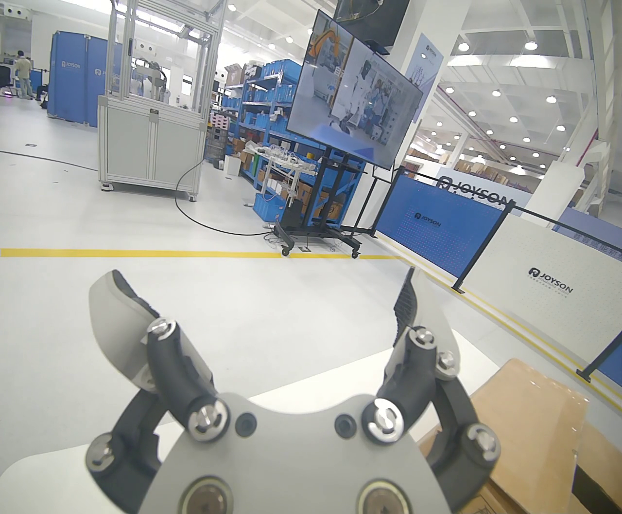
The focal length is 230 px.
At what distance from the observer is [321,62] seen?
5.466 ft

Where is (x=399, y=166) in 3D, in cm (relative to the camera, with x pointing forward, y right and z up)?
(333.7, 149.0, 138.0)

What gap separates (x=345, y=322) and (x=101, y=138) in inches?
108.53

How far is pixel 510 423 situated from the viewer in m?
0.255

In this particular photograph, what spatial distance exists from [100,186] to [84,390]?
7.792ft

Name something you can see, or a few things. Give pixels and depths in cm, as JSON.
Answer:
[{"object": "box", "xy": [530, 404], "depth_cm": 30.2}]

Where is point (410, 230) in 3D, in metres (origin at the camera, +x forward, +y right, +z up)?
(3.375, 1.662, 0.443)

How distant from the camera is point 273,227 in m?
2.842

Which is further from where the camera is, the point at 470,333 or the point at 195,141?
the point at 195,141

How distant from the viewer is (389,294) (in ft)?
7.240

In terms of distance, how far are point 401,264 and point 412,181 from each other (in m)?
1.281

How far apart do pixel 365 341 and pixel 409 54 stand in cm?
316.1

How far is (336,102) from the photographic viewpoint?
1.882 meters

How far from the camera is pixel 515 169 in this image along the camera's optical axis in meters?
5.639

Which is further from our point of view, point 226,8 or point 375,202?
point 375,202

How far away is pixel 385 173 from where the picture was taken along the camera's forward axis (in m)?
3.112

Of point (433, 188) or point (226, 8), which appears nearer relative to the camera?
point (226, 8)

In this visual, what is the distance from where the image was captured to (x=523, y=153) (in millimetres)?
5678
